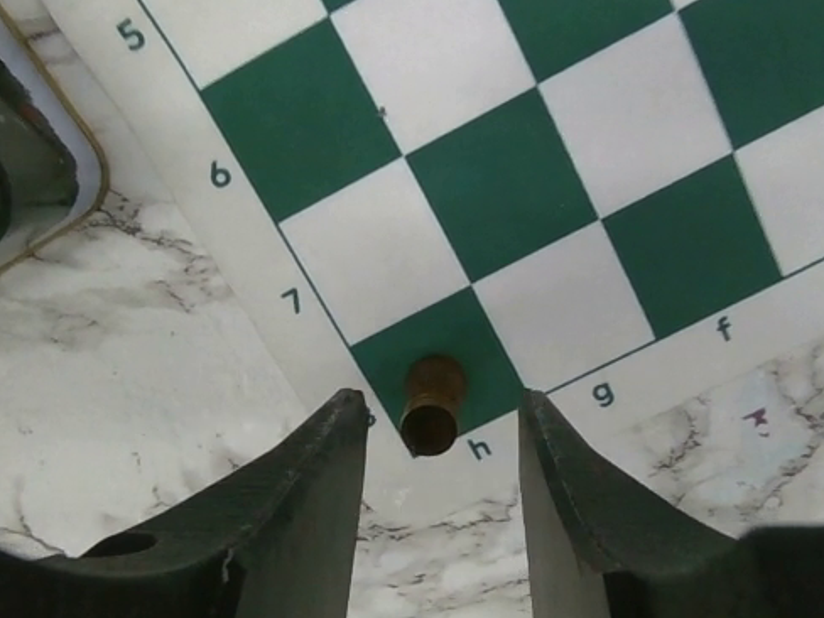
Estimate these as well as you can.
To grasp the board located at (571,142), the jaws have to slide right.
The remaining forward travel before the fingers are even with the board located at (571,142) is 7 cm.
